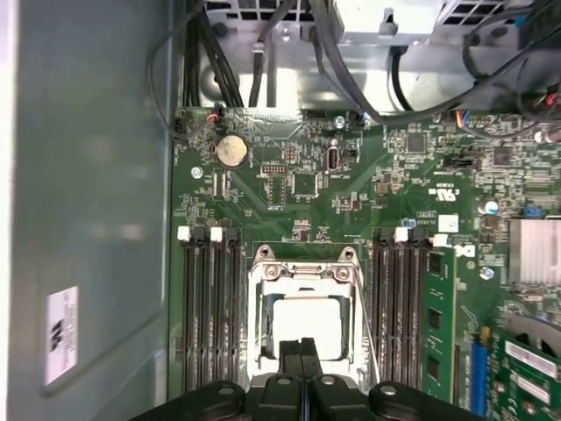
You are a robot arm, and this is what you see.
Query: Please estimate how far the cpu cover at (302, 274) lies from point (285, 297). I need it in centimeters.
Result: Approximately 1.8 centimeters
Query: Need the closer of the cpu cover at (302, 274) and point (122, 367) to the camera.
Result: Point (122, 367)
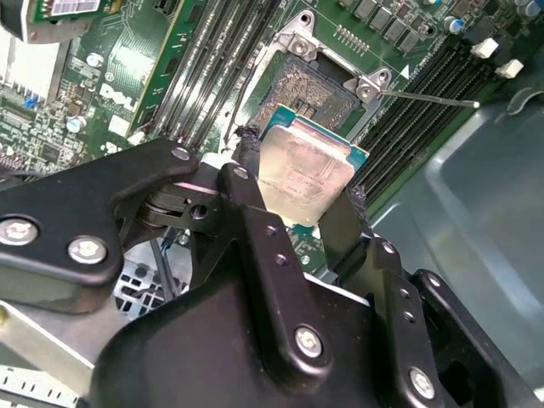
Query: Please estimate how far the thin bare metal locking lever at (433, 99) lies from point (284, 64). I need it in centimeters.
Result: Approximately 8.3 centimeters
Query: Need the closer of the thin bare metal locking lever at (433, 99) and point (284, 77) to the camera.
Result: The thin bare metal locking lever at (433, 99)
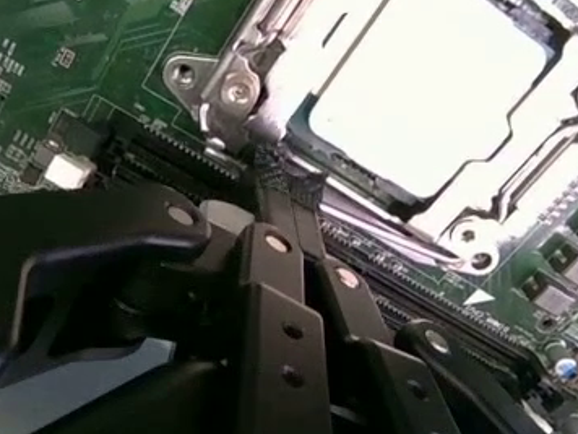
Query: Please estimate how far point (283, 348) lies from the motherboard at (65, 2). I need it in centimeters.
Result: Approximately 9.9 centimeters
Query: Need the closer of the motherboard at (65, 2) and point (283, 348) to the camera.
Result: Point (283, 348)
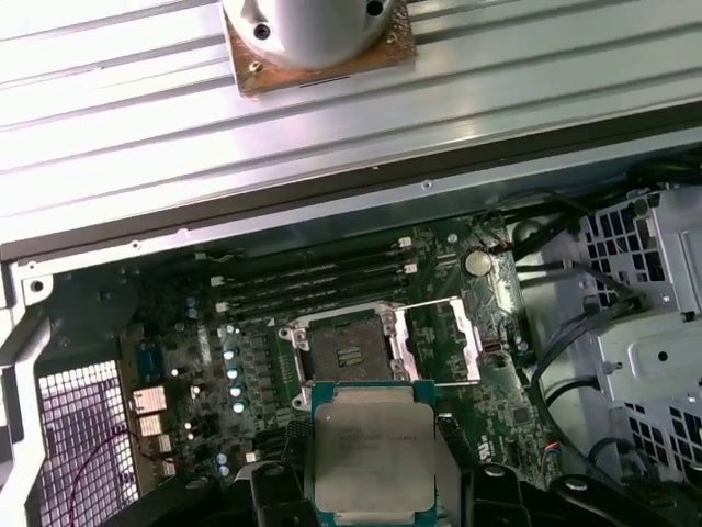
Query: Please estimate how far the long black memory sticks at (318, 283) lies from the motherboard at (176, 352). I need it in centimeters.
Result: Approximately 12.6 centimeters
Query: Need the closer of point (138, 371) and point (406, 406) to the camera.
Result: Point (406, 406)
